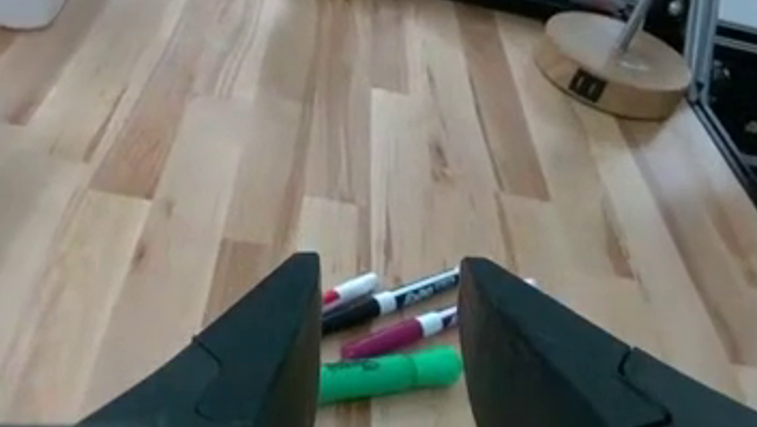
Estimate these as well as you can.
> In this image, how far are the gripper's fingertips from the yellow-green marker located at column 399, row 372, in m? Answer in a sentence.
Measured from the fingertips, the yellow-green marker located at column 399, row 372 is 0.244 m away.
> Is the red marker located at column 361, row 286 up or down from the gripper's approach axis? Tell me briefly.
The gripper should go down.
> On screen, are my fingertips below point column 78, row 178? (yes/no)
Yes.
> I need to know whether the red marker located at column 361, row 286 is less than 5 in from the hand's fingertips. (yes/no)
no
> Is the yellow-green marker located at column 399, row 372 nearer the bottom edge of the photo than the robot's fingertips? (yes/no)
Yes.
